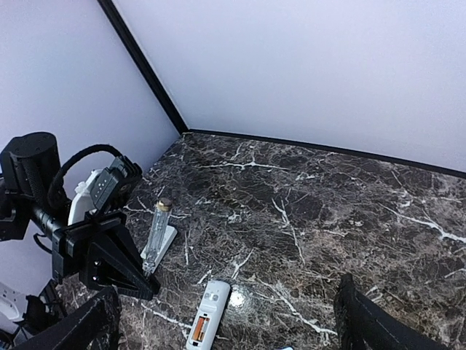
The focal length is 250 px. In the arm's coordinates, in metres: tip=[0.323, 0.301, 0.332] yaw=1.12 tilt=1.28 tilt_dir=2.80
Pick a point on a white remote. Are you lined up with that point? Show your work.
White remote: pixel (211, 309)
Going straight down, the gripper lands: below the picture
Offset right in the picture ~ -0.143 m
Offset up in the picture ~ 0.092 m
Picture right, in the arm's axes = (cos(yaw), sin(yaw)) = (cos(1.12), sin(1.12)) = (0.436, 0.900)
Picture up, in the arm's axes = (-sin(yaw), cos(yaw)) = (-0.900, 0.436)
Move = offset right * picture right + offset up * picture up = -0.143 * (0.436, 0.900) + 0.092 * (-0.900, 0.436) = (-0.145, -0.089) m
Goal = tip + move = (0.323, 0.301) + (-0.145, -0.089) = (0.178, 0.212) m
Length of the move = sqrt((-0.145)**2 + (-0.089)**2) = 0.170 m
Lined up (within 0.02 m)? 0.170 >= 0.02, so no
